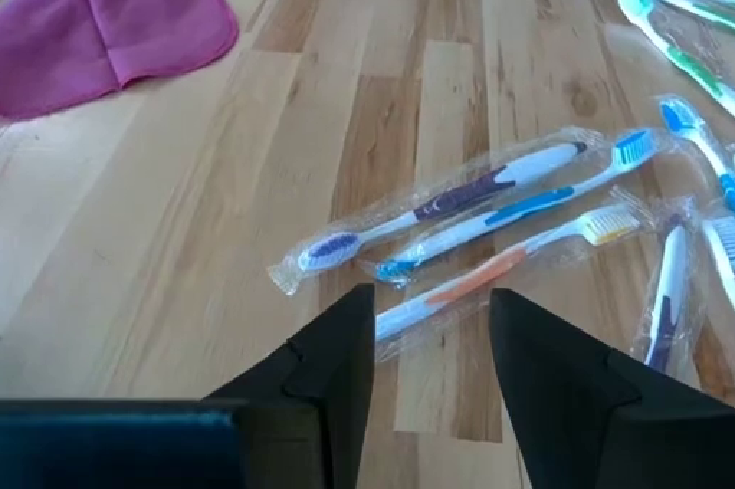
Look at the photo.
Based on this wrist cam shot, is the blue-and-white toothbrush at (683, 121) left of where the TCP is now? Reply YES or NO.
NO.
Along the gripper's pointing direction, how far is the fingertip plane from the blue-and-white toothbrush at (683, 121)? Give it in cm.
19.6 centimetres.
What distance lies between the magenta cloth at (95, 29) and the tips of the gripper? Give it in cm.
35.6 centimetres.
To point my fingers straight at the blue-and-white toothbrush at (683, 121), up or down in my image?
Up.
